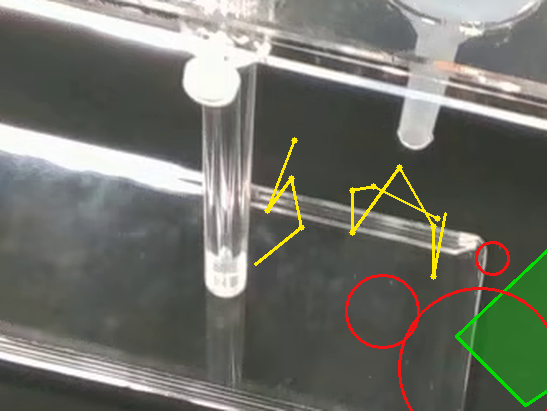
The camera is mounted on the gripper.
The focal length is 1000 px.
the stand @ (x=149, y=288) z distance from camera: 39.6 cm
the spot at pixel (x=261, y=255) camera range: 40.7 cm
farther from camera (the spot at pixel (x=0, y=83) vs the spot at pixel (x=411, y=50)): The spot at pixel (x=0, y=83)
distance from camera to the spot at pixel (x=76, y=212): 41.5 cm
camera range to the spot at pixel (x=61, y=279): 39.7 cm
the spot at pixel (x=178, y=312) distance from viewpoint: 39.1 cm
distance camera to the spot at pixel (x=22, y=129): 43.9 cm
